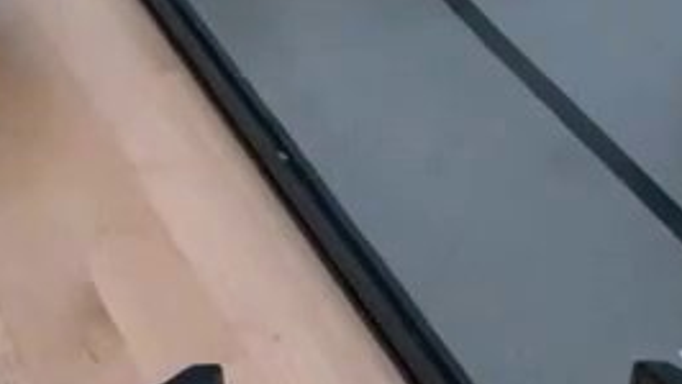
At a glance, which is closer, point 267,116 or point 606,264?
point 267,116

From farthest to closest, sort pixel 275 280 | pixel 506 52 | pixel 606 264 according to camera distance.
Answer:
pixel 506 52 → pixel 606 264 → pixel 275 280

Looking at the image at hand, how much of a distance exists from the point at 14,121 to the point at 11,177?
1.71 inches

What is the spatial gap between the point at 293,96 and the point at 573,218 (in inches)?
25.29

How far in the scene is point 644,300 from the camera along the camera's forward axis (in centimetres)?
157.9

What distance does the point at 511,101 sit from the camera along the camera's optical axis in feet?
6.289

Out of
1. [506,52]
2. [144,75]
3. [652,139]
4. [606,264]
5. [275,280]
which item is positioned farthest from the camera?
[506,52]

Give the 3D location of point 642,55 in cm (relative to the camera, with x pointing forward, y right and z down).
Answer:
(212.8, 76.4, -34.5)

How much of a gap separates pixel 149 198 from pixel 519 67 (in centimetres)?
167.2

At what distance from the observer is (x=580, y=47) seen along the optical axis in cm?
211.0

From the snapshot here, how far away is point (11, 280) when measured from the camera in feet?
1.342

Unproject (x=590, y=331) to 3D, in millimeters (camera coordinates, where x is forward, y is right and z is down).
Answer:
(1505, 459, 257)

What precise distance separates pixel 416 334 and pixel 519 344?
1111 millimetres

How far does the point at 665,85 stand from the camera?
81.09 inches

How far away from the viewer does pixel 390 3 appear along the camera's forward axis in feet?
6.883

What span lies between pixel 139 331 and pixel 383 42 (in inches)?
65.15

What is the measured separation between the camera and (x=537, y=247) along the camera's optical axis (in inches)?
64.08

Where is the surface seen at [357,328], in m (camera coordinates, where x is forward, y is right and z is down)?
(0.421, 0.009, 0.070)

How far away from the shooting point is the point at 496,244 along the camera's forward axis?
1615mm

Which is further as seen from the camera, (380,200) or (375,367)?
(380,200)

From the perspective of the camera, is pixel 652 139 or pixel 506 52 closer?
pixel 652 139

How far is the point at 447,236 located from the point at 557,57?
0.697 m

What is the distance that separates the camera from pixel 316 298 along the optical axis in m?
0.430
